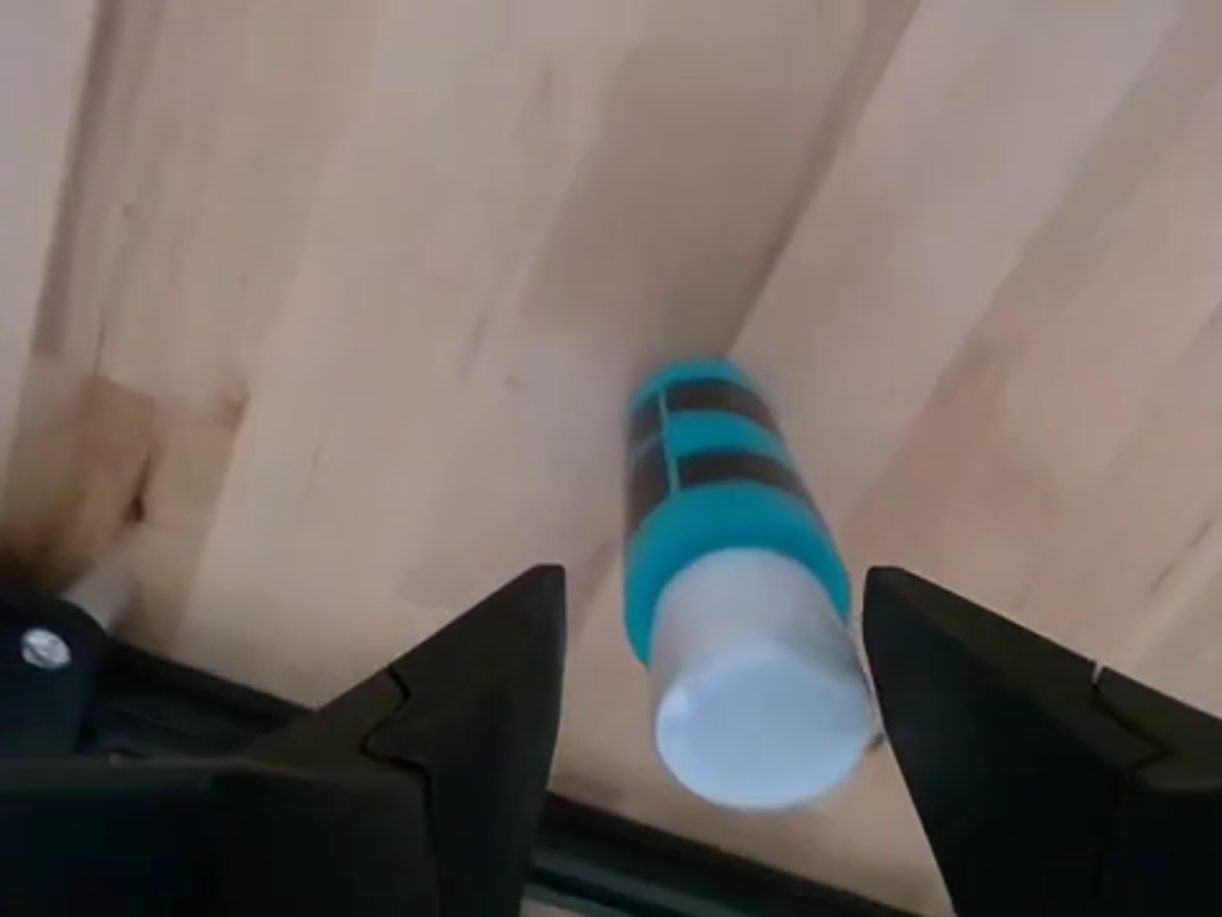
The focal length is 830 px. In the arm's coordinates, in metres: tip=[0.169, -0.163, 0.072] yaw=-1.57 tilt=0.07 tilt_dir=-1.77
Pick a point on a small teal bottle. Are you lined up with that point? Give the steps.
Small teal bottle: at (714, 497)
Going straight down, the gripper lands at: (722, 609)
Offset right in the image ~ 0.002 m
Offset up in the image ~ 0.006 m
Image right, in the arm's axes = (cos(yaw), sin(yaw)) = (cos(-1.57), sin(-1.57)) = (0.001, -1.000)
Image up, in the arm's axes = (-sin(yaw), cos(yaw)) = (1.000, 0.001)
Move = offset right * image right + offset up * image up = 0.002 * (0.001, -1.000) + 0.006 * (1.000, 0.001) = (0.006, -0.002) m
Target = tip + move = (0.169, -0.163) + (0.006, -0.002) = (0.175, -0.165) m
Distance to move = sqrt(0.006**2 + (-0.002)**2) = 0.006 m
Lined up (within 0.02 m)? 0.006 < 0.02, so yes
